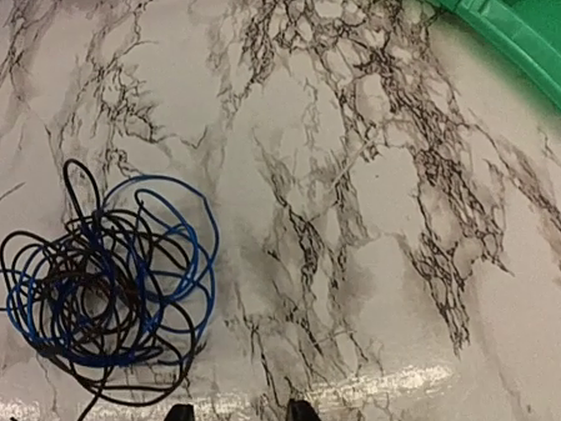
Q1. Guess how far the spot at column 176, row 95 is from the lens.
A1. 27.5 cm.

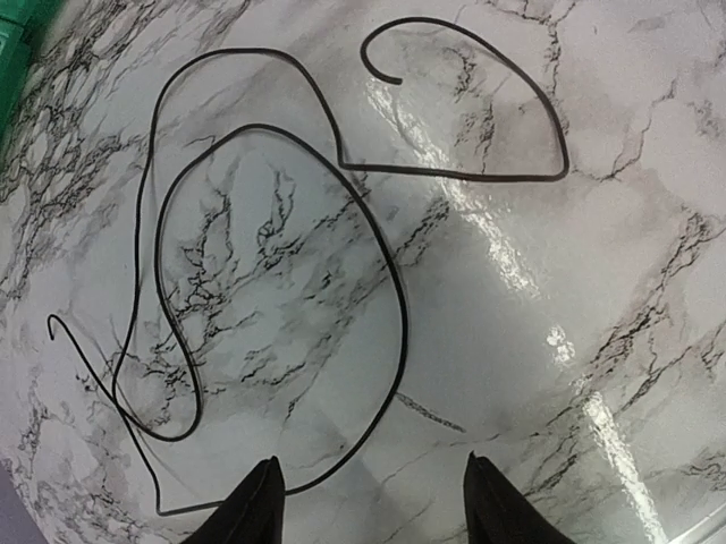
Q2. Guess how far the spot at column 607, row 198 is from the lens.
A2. 10.7 cm.

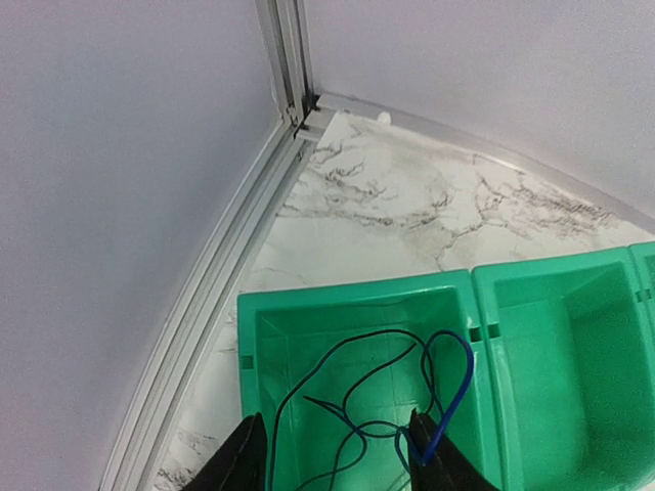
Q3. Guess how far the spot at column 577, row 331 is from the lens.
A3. 21.4 cm.

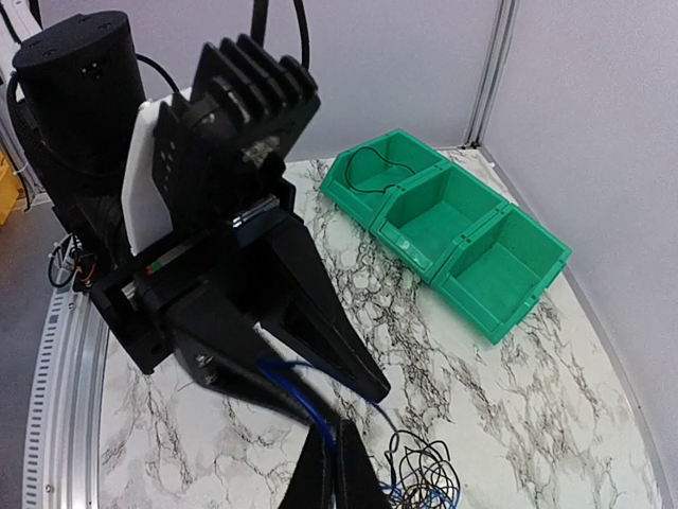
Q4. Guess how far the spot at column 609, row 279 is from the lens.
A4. 44.7 cm.

